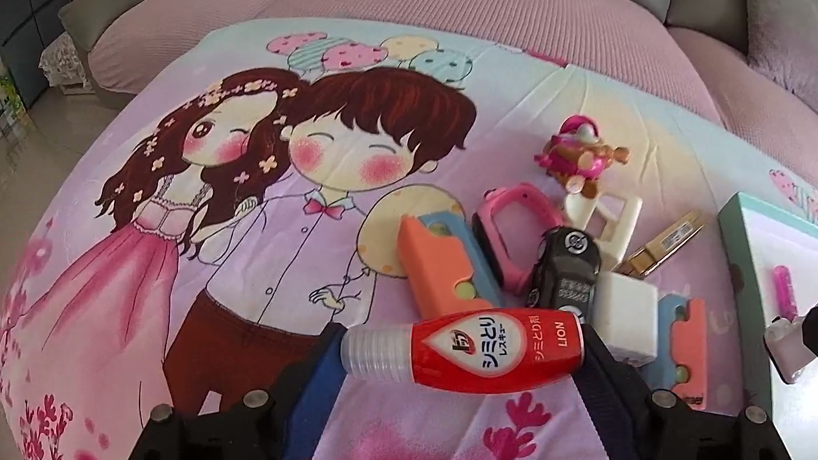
How do the red stain-remover bottle @ column 500, row 350 and the pink watch @ column 509, row 276 compare, which is closer to the camera?
Answer: red stain-remover bottle
Is the red stain-remover bottle @ column 500, row 350 more than 6 cm in width? Answer yes or no.
Answer: no
